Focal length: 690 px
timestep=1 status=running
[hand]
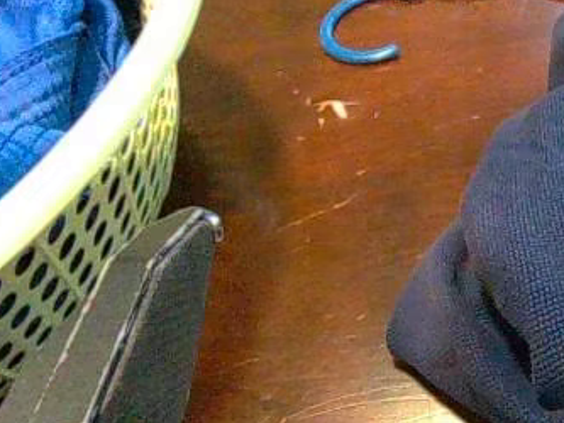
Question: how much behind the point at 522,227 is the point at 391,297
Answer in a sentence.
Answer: From the camera, the point at 391,297 is more distant than the point at 522,227 by 74 mm.

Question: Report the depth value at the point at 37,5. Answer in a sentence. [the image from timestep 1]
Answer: The distance between the lens and the point at 37,5 is 292 mm.

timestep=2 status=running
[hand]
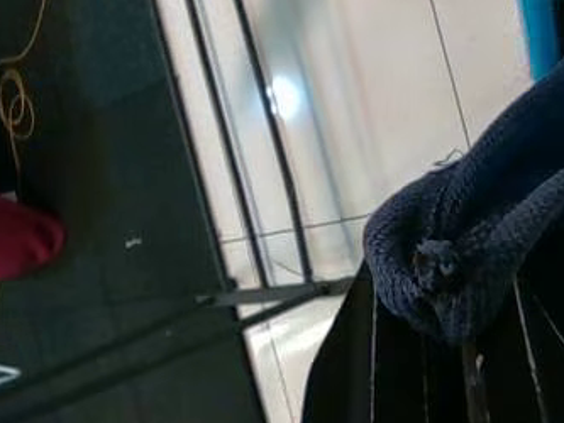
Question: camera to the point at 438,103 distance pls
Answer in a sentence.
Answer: The camera is separated from the point at 438,103 by 1004 mm.

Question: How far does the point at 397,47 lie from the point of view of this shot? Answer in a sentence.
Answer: The camera depth at the point at 397,47 is 1028 mm.

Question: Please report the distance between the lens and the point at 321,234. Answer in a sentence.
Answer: The point at 321,234 has a depth from the camera of 1230 mm.

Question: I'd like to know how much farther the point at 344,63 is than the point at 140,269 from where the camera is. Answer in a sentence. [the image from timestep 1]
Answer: The offset in depth of the point at 344,63 relative to the point at 140,269 is 247 mm.

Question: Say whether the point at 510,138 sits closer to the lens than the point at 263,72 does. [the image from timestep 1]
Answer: Yes

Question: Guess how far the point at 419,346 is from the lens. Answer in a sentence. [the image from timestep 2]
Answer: Measured from the camera, the point at 419,346 is 77 mm away.

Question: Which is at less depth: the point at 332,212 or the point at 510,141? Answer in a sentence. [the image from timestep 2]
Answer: In the depth comparison of the point at 332,212 and the point at 510,141, the closer one is the point at 510,141.

